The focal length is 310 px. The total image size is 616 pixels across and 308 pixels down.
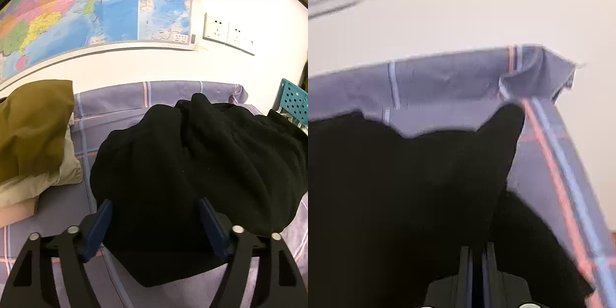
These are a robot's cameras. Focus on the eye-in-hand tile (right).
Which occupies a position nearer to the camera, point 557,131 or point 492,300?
point 492,300

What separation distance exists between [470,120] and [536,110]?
7.9 centimetres

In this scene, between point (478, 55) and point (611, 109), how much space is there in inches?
8.14

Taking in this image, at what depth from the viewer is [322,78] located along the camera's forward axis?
38.0 centimetres

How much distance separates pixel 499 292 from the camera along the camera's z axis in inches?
3.30

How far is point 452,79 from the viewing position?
0.372 metres

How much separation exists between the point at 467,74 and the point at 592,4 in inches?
7.08

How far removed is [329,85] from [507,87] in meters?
0.239

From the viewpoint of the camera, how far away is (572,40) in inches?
13.54

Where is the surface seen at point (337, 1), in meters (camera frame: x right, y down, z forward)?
(-0.164, -0.204, 0.343)

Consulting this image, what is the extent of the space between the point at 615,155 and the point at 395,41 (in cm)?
37.5

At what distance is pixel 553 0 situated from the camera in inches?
12.32

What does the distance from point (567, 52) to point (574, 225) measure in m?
0.230

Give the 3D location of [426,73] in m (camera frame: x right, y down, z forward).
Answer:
(-0.044, -0.101, 0.373)

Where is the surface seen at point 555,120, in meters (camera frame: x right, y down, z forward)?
(0.107, -0.039, 0.337)

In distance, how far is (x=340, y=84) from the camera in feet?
1.259

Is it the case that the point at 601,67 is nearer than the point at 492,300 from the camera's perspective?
No

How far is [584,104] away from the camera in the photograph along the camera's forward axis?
1.311ft

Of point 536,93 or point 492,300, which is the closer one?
point 492,300

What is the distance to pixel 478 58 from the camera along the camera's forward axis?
362 mm

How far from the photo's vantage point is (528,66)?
1.174 feet
